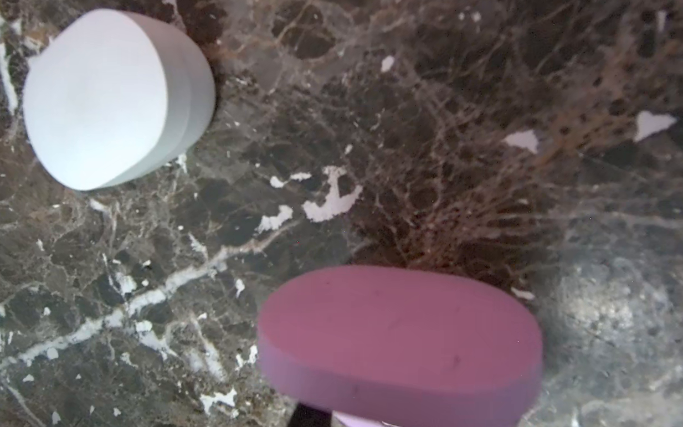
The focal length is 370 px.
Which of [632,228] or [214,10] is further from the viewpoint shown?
[214,10]

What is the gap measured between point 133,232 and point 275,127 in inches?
2.99

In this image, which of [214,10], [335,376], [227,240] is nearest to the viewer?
[335,376]

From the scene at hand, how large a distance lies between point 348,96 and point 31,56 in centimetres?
13.1

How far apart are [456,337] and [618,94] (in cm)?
6.7

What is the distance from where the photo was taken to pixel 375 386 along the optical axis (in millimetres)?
63

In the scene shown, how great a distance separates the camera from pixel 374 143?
108mm

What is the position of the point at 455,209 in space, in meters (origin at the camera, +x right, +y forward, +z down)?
(0.033, 0.104, -0.001)

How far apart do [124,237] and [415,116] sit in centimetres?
12.3

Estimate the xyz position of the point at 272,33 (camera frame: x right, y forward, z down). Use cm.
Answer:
(-2.1, 11.0, -5.1)

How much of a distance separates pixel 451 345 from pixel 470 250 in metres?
0.045

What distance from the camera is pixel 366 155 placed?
109 mm

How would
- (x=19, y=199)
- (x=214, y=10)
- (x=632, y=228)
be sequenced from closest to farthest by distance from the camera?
(x=632, y=228) < (x=214, y=10) < (x=19, y=199)

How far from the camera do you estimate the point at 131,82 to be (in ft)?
0.333

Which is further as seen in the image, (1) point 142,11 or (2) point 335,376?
(1) point 142,11

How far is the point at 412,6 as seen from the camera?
9.4cm

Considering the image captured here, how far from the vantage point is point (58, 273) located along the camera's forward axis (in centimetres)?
17.5

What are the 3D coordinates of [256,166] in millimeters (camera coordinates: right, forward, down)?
(-28, 124, -15)

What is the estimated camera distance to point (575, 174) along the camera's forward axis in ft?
0.298

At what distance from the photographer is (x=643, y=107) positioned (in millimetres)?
82

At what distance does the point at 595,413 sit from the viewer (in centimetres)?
10.5

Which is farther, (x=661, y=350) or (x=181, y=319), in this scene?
(x=181, y=319)
